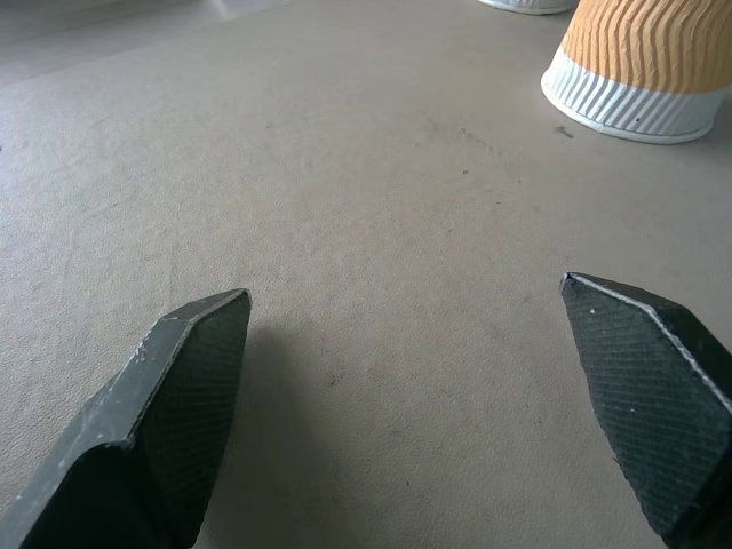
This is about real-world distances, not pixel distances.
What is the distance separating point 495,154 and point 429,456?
0.376 feet

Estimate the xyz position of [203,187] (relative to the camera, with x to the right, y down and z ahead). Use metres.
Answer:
(-0.051, -0.028, 0.141)

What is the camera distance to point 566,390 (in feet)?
0.326

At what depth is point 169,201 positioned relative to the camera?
0.136 meters

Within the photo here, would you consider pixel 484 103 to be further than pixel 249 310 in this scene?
Yes

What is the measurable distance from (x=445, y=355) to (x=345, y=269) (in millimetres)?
36

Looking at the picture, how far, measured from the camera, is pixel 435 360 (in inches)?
4.08

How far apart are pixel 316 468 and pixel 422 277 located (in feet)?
0.183

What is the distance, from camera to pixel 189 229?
0.421 feet

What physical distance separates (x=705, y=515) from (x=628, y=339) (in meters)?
0.027

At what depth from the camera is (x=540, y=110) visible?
0.621 ft

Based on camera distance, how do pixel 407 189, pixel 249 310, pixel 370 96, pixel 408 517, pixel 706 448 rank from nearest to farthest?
1. pixel 706 448
2. pixel 408 517
3. pixel 249 310
4. pixel 407 189
5. pixel 370 96

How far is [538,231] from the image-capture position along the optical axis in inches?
5.33

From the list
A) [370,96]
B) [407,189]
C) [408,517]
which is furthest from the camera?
[370,96]

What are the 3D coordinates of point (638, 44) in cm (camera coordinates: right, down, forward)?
(9.5, -8.2, 15.7)

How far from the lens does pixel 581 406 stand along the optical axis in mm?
97

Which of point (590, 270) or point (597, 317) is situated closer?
point (597, 317)

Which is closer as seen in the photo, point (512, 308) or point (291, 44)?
point (512, 308)

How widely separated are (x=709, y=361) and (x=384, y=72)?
0.178 metres

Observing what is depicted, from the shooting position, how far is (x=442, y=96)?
0.190 metres

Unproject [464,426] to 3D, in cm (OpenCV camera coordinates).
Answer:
(2.0, 3.1, 9.4)

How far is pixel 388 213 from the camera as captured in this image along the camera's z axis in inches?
5.43

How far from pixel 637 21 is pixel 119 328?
0.188 meters
